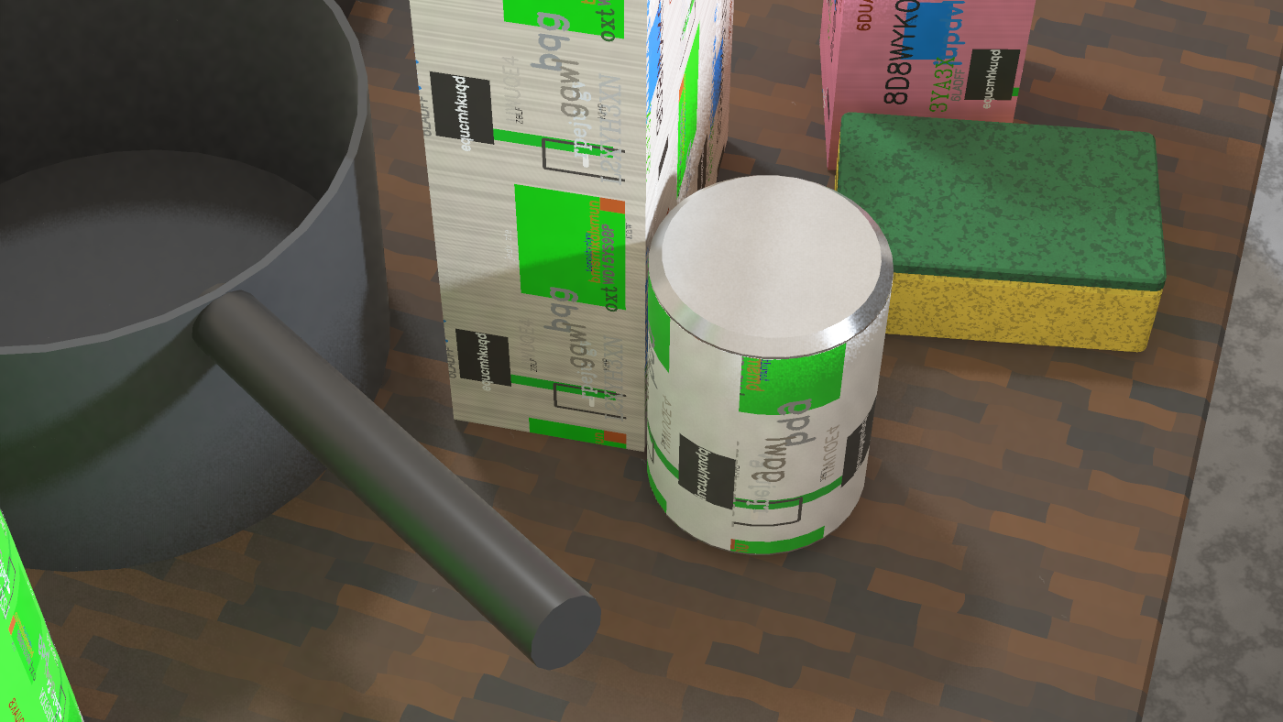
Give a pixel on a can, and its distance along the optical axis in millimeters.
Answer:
[763, 361], 625 millimeters

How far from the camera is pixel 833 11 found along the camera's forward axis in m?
0.80

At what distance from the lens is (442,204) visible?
25.91 inches

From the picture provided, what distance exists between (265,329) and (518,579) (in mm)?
129

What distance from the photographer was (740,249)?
2.117 ft

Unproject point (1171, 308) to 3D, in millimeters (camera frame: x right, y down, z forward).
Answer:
(192, -19, 776)

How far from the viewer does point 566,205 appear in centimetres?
64.6

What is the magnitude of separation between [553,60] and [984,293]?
212 millimetres

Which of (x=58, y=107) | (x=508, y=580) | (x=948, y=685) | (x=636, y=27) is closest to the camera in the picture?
(x=508, y=580)

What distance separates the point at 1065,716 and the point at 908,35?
9.84 inches

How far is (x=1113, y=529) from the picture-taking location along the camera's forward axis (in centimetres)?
71.4

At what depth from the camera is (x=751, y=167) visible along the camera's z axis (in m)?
0.82

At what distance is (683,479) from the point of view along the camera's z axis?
0.69 meters

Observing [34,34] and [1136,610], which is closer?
[1136,610]

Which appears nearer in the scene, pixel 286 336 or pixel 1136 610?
pixel 286 336

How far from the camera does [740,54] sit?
2.826ft

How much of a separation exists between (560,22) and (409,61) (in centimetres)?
27.9

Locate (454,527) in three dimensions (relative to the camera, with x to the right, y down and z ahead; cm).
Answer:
(-4.8, 4.2, 54.7)
